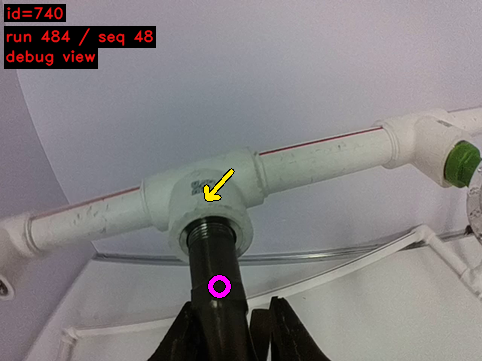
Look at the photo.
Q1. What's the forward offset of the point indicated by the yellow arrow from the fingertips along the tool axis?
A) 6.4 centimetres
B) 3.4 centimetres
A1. B

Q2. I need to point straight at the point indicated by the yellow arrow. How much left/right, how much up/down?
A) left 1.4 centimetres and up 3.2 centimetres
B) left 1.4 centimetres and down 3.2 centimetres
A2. A

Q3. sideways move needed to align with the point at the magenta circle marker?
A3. Left 0.8 centimetres

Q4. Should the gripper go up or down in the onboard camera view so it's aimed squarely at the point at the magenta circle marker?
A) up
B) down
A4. A

